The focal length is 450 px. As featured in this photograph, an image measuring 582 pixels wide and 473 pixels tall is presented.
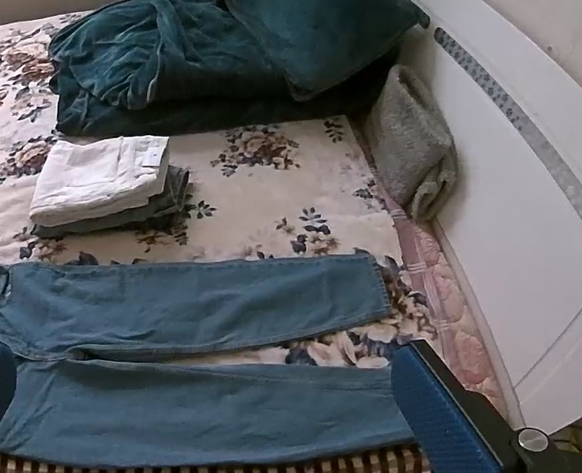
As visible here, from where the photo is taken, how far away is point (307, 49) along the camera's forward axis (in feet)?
3.885

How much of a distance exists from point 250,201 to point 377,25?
0.638 meters

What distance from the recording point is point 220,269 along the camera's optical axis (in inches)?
35.33

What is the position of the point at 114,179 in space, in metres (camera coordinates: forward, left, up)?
(0.872, 0.362, 0.118)

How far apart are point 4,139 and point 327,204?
876mm

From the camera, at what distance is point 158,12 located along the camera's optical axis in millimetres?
1220

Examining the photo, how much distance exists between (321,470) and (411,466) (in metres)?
0.162

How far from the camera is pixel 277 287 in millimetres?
897

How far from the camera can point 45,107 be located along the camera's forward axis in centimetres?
110.5

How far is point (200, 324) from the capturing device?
816 mm

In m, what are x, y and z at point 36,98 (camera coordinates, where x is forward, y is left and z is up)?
(1.128, 0.737, 0.413)

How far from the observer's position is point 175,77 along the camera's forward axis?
1080 mm

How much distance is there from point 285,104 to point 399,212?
17.50 inches

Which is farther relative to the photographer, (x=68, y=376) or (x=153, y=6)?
(x=153, y=6)

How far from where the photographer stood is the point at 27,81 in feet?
3.846

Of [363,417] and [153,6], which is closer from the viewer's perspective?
[363,417]

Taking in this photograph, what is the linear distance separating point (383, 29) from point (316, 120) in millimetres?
339

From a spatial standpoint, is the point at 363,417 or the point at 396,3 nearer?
the point at 363,417

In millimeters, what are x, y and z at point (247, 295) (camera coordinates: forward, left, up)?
(874, 83, -115)

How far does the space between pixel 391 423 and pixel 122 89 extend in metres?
1.016

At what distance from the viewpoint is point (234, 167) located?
110.5cm
